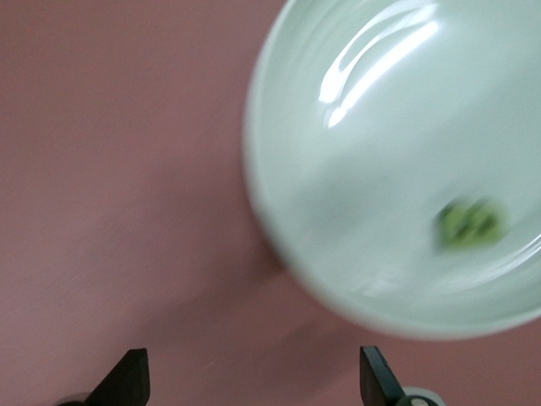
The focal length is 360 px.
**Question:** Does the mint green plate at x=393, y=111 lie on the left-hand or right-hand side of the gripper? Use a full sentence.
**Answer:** The lateral correction needed for the mint green plate is to the right.

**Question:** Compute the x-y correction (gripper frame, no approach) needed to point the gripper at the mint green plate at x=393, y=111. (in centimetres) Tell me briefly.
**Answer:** You'd move 7.0 cm right and 11.4 cm up.

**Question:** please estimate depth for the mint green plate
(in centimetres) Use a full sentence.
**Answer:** The scene depth at the mint green plate is 18.1 cm.

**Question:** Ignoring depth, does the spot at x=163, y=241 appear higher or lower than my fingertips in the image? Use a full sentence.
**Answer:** The spot at x=163, y=241 is higher in the image.

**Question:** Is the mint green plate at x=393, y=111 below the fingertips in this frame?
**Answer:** No.

